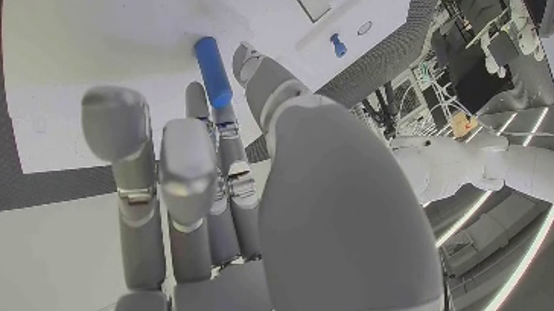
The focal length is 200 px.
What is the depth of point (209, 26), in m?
0.130
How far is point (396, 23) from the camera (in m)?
0.275
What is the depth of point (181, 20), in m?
0.113
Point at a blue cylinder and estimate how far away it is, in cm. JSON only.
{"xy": [206, 49], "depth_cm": 13.0}
